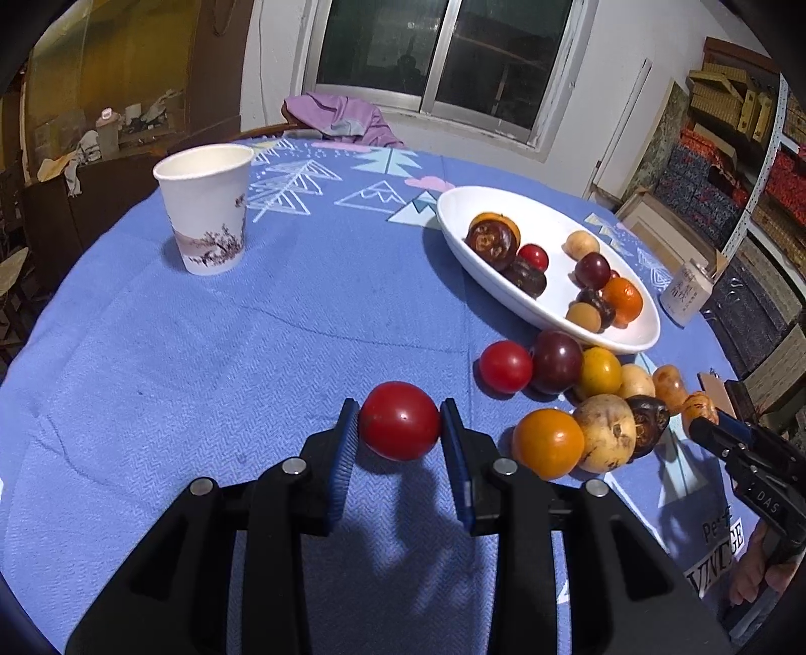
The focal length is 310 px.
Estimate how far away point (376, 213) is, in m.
0.301
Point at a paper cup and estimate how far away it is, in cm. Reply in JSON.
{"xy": [207, 212], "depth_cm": 15.9}
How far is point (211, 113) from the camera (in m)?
0.753
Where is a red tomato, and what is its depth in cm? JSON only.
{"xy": [399, 423], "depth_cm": 10.9}
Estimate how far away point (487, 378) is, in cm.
16.8
